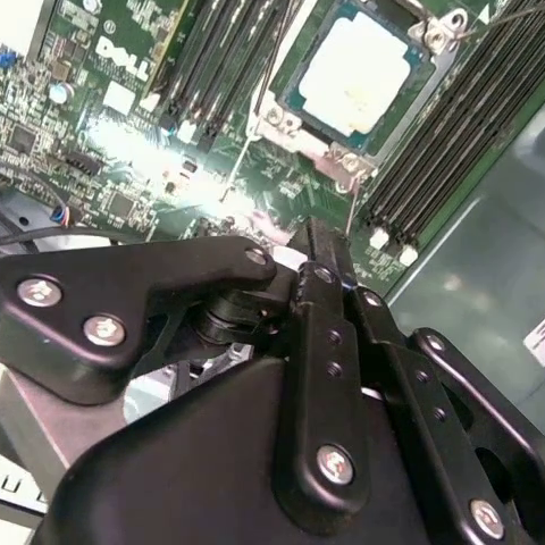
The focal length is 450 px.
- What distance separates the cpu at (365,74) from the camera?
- 0.216 meters
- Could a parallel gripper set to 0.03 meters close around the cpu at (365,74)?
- No
